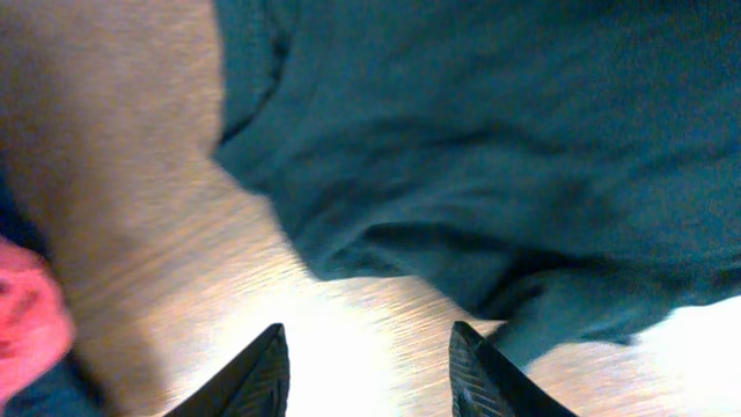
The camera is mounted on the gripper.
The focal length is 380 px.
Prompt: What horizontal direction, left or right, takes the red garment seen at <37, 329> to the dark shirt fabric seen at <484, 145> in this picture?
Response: Right

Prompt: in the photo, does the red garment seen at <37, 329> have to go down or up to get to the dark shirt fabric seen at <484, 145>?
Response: Up

